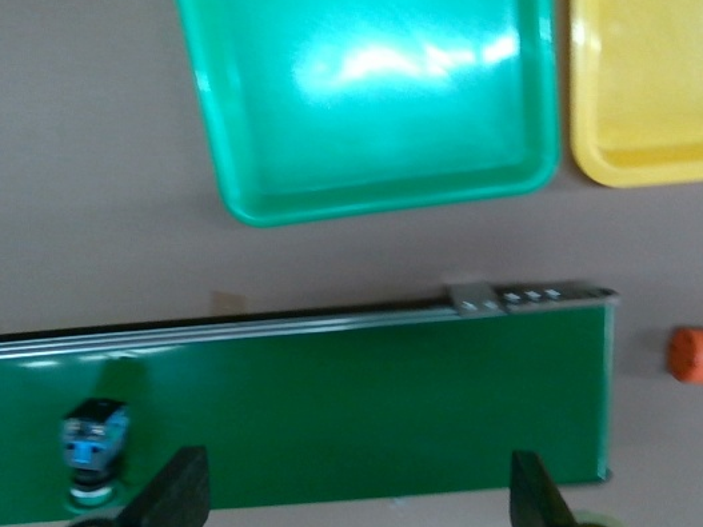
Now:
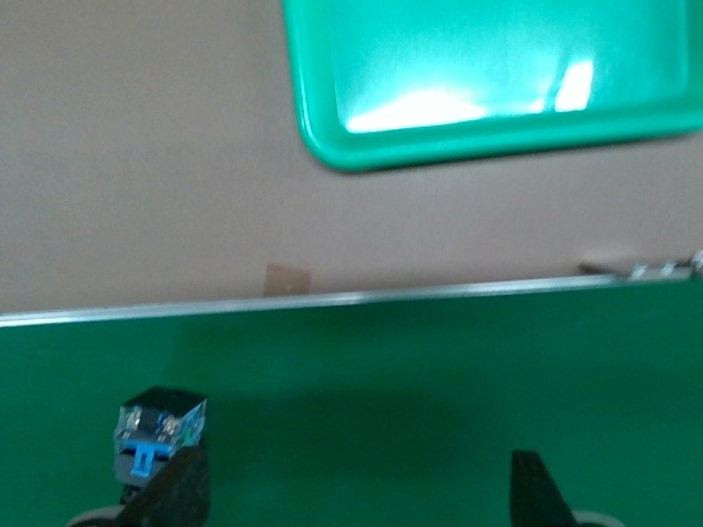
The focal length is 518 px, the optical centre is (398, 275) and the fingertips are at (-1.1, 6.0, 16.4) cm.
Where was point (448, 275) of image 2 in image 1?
[347, 297]
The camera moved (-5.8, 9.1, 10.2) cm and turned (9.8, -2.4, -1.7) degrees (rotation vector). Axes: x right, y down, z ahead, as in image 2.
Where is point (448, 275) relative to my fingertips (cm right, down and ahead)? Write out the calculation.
Same point in image 1: (347, 297)
Lens distortion: small
Without the rotation = (347, 297) rotated by (-9.8, 2.4, 1.7) degrees = (366, 386)
Disparity in y = 386 − 275 = 111 px
Pixels from centre = 386 − 275 = 111 px
Depth = (focal length × move down − pixels from centre × move ahead) ÷ disparity = (518 × 9.1 − 111 × 10.2) ÷ 111 = (4713.8 − 1132.2) ÷ 111 = 3581.6 ÷ 111 = 32.3 cm
Right of the camera = (x − centre x) × depth ÷ focal length = (448 − 398) × 32.3 ÷ 518 = 3.1 cm
Down from the camera = (y − centre y) × depth ÷ focal length = (275 − 275) × 32.3 ÷ 518 = 0.0 cm
From the fingertips = (right, down, depth) − fingertips = (3.1, 0.0, 32.3) − (-1.1, 6.0, 16.4) = (4.2, -6.0, 15.9) cm
Between the fingers? no
